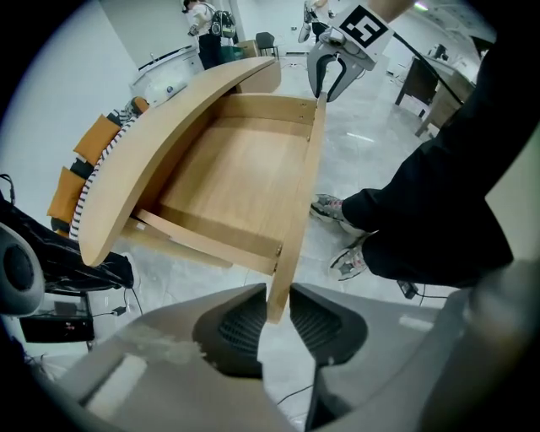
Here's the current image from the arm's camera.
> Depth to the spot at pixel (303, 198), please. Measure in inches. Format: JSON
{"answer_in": 4.8}
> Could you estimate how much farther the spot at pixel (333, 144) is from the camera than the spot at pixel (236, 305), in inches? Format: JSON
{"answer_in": 23.6}
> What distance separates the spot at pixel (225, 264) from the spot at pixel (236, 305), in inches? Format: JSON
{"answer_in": 17.6}
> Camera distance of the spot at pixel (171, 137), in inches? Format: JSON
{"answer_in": 5.4}
